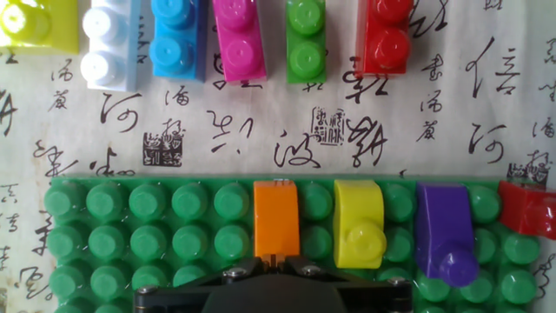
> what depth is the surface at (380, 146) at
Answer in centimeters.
32.9
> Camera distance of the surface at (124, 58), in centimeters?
30.4
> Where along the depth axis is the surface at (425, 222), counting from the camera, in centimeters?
28.8
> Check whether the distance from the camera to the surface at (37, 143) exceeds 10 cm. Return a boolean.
True
